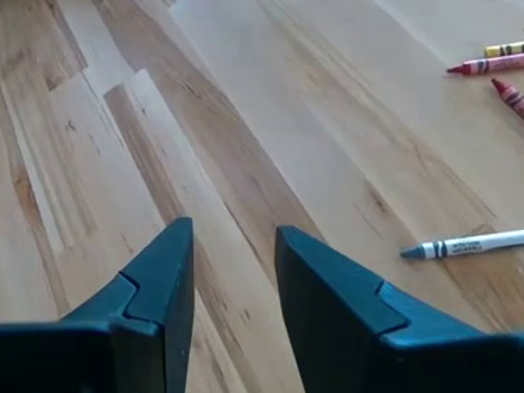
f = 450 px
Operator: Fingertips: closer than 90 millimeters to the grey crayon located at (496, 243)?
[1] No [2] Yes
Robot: [1]
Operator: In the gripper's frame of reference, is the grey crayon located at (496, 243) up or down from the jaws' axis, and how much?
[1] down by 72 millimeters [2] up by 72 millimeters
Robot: [1]
